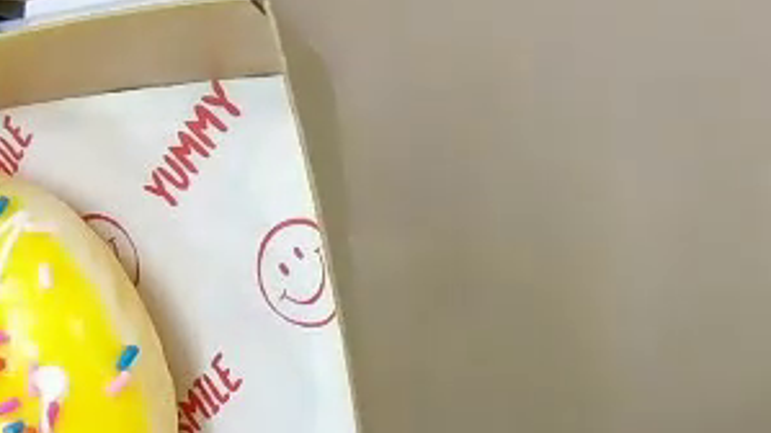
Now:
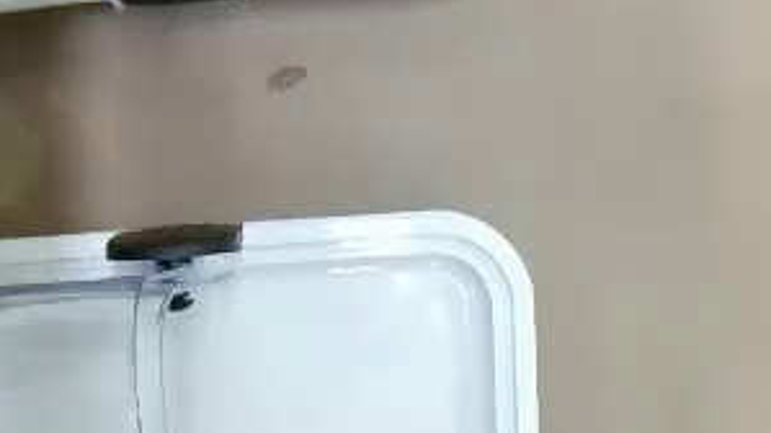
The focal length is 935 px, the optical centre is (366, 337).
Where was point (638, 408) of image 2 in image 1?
[391, 168]
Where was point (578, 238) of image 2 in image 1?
out of view
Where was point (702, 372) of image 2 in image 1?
[464, 132]
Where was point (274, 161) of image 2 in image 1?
out of view
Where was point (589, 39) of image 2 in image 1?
out of view
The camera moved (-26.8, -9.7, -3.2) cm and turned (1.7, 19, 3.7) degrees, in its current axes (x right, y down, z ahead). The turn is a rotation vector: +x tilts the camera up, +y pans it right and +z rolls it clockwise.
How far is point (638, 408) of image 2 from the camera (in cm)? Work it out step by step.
In image 1: (391, 168)
Lens distortion: too large to triangulate
Depth by eye ~ 44.5 cm
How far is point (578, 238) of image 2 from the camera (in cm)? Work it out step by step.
In image 1: out of view, so can't triangulate
Depth by eye ~ 43.3 cm
